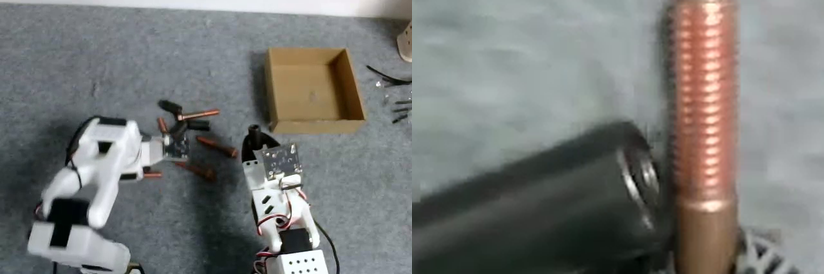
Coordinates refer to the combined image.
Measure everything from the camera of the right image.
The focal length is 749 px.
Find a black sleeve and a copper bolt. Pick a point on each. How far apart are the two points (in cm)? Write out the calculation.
Black sleeve: pixel (533, 215), depth ≈ 11.3 cm
Copper bolt: pixel (701, 141), depth ≈ 10.9 cm
Offset across the image ≈ 2.8 cm
Depth offset = 11.3 − 10.9 = 0.4 cm
Distance = √(offset across the image² + depth offset²) = √(2.8² + 0.4²) = 2.8 cm
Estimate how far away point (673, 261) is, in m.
0.119
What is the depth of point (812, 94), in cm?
10.8
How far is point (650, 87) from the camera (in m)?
0.109
